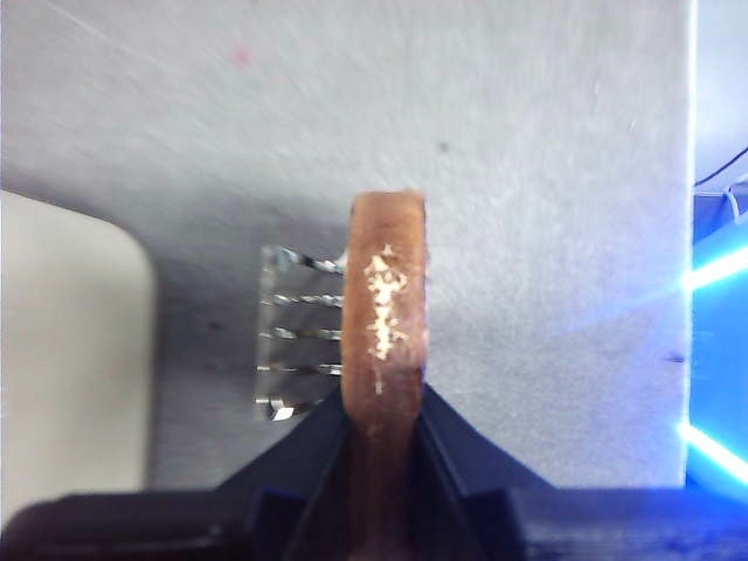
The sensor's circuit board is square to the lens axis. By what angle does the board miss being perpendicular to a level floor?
80°.
